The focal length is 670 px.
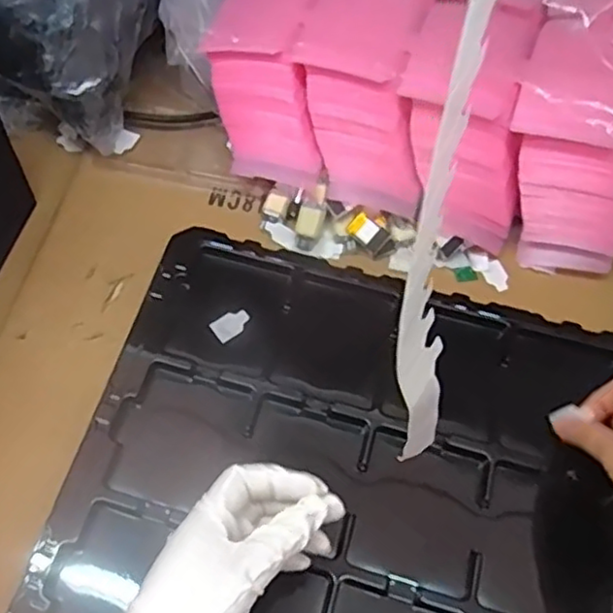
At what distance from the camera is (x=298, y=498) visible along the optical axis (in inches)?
14.30

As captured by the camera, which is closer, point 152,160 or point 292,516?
point 292,516

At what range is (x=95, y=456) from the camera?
1.426ft

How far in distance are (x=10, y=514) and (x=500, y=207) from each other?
42.5 cm

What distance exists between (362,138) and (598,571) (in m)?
0.345

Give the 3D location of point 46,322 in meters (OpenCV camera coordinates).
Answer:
(-0.201, 0.013, 0.496)

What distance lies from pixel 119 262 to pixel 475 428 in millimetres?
301

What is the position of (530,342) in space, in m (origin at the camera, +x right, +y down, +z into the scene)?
(0.162, 0.028, 0.508)

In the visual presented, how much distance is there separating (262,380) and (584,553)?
0.243 metres

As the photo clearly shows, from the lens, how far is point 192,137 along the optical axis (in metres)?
0.605

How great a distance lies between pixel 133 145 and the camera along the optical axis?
59.0 centimetres

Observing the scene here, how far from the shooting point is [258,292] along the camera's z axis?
510mm

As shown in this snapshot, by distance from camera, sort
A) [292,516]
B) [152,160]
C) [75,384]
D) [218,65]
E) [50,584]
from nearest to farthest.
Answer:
[292,516] → [50,584] → [75,384] → [218,65] → [152,160]

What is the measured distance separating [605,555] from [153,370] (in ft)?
1.063

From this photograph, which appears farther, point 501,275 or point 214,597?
point 501,275

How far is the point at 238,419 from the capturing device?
471 millimetres

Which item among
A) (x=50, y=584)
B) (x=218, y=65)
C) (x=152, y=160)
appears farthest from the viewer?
(x=152, y=160)

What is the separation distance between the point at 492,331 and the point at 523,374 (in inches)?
1.58

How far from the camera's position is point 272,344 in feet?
1.631

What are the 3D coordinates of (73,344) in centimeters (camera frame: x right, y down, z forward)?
(-17.8, 3.0, 49.0)

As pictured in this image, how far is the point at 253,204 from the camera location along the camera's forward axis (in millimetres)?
575

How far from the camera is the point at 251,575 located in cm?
32.0

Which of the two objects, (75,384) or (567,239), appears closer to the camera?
(75,384)
